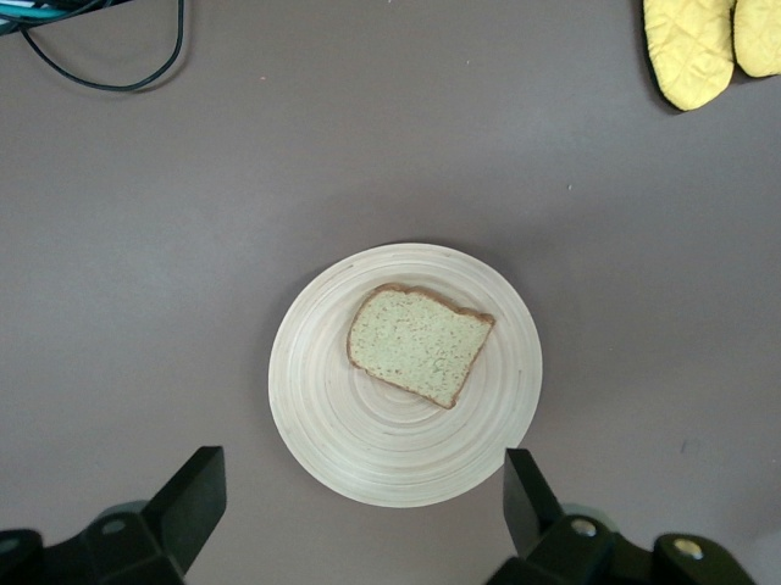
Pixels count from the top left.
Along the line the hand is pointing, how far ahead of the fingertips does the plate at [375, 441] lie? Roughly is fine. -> 37 cm.
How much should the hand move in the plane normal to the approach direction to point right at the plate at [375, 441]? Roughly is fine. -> Left: 1 cm, down: 14 cm.
